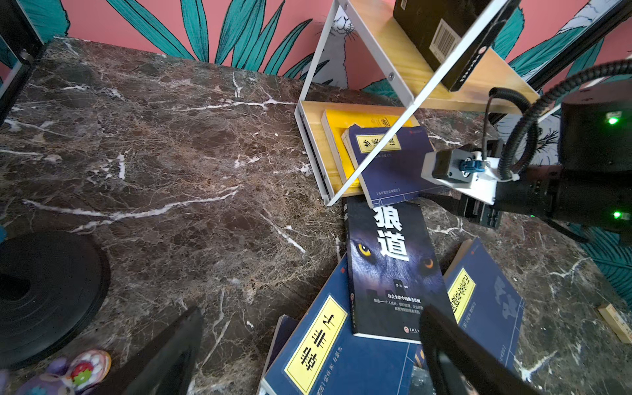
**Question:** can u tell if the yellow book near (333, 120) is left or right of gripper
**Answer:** Right!

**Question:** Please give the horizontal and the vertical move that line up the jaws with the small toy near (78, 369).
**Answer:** Just 189 mm to the left and 118 mm down.

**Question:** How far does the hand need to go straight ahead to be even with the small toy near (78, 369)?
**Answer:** Estimated 42 mm.

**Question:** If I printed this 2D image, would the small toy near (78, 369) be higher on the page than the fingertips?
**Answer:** No.

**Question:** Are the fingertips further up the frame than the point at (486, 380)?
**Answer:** Yes.

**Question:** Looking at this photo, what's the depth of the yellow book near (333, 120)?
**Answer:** Somewhere near 397 mm.

